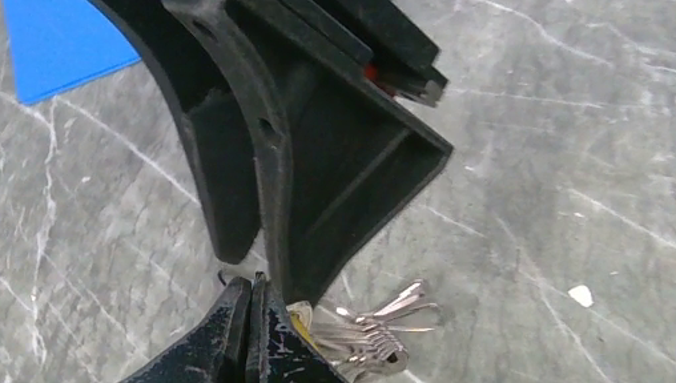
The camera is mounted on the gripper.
Let me know the depth of point (136,365). (in centimetres)

26.0

Let me know the depth of point (256,350). (in centimetres)

9.3

Let me know the depth of point (540,302). (in centimetres)

26.3

Let me know the depth of point (89,331). (in centimetres)

27.2

